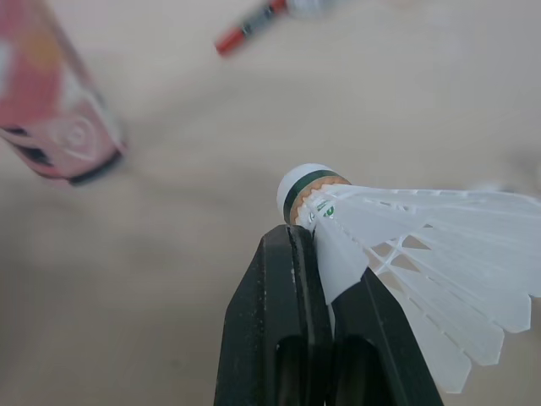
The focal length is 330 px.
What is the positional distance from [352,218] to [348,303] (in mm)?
30

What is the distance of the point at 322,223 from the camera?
0.084 meters

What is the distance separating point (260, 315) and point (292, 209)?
4.9 cm

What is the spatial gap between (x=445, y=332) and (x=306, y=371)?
70 mm

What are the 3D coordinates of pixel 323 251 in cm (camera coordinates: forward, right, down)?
(7.4, 1.2, 1.1)

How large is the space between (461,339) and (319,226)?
0.220 ft

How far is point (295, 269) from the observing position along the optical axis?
0.223ft

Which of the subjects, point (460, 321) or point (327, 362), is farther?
point (460, 321)

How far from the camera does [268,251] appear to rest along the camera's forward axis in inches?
2.88

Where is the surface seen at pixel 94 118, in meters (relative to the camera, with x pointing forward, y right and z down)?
(0.209, -0.112, -0.054)

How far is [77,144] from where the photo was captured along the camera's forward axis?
0.689ft

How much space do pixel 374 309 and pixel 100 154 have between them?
0.712ft

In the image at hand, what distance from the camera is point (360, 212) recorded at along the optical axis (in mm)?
87

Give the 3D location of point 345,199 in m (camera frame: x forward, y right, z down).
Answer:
(0.092, 0.021, -0.001)

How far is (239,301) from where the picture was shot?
65 millimetres

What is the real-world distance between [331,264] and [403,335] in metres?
0.019

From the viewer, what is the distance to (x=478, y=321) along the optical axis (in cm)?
10.7

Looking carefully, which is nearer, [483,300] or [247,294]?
[247,294]

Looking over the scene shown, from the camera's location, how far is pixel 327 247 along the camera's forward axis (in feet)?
0.243

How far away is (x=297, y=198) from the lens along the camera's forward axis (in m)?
0.104
